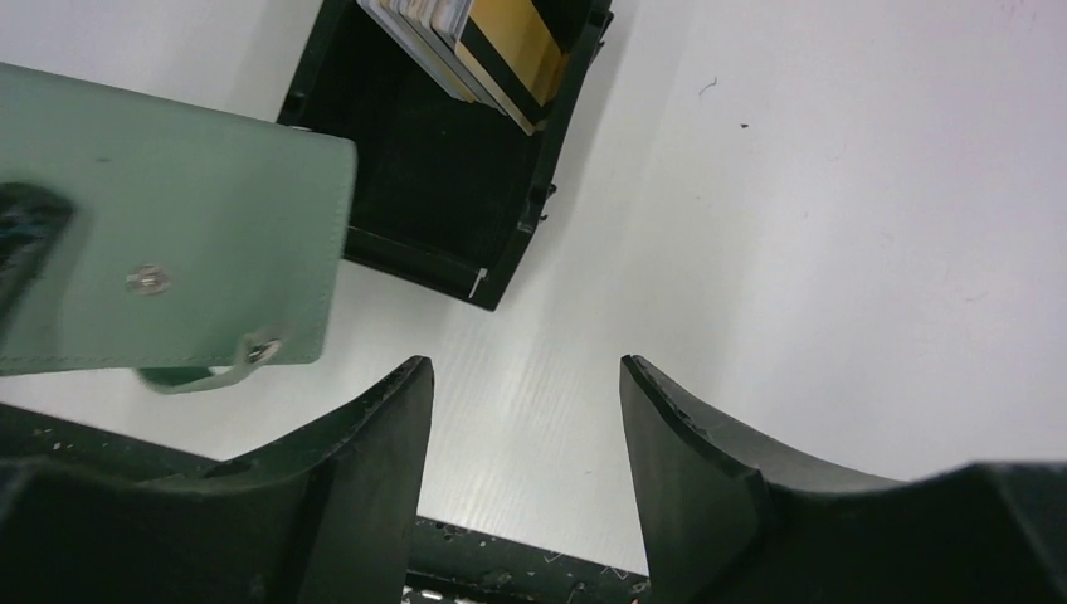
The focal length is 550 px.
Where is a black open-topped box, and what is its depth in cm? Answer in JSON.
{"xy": [453, 179], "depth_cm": 31.8}
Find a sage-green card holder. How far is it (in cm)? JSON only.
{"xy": [179, 288], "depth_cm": 15.1}
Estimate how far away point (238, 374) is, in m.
0.164
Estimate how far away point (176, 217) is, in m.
0.148
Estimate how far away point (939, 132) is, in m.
0.373
